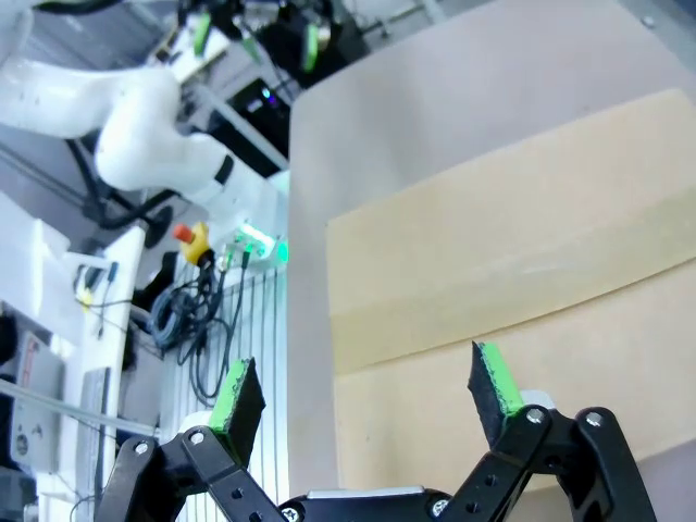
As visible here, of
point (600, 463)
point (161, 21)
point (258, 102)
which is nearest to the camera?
point (600, 463)

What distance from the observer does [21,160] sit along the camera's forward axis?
2.044 m

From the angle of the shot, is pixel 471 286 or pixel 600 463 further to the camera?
pixel 471 286

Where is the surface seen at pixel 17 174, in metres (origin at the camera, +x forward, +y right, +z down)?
(1.998, -2.293, -0.673)

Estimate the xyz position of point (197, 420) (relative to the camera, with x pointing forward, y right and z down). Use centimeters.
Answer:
(11.2, -4.7, 4.7)

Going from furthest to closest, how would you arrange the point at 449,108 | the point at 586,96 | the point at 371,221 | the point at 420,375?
the point at 449,108 > the point at 586,96 > the point at 371,221 > the point at 420,375

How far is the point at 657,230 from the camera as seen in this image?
209mm

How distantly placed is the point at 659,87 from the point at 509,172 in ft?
1.064

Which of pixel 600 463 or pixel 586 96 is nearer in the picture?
pixel 600 463

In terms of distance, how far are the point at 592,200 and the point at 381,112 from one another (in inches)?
15.42

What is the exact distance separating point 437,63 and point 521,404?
59.8 cm

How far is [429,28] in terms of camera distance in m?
0.630

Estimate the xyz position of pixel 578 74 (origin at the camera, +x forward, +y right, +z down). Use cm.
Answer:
(42.5, 30.9, -26.6)

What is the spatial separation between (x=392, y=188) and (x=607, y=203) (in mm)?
281

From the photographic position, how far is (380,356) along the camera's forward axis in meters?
0.268

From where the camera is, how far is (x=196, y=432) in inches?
3.90

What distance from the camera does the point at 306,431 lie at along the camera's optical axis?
37.8 centimetres

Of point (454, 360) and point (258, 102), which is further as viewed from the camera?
point (258, 102)

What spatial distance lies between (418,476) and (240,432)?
147mm

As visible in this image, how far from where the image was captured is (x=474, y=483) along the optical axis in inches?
2.95

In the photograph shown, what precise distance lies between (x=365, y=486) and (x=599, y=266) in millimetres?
206

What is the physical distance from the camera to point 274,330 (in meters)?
0.485

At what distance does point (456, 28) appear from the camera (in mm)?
594
